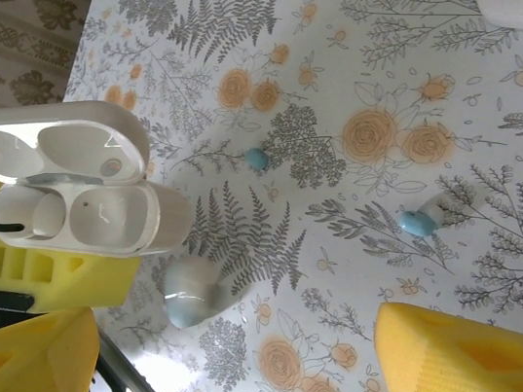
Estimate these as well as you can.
| the blue-white earbud @ (419,224) left/right from fingers | 119 mm right |
| the blue-white earbud @ (419,224) approach depth from the jaw tips | 136 mm |
| required lateral move for the blue earbud @ (255,158) | right |
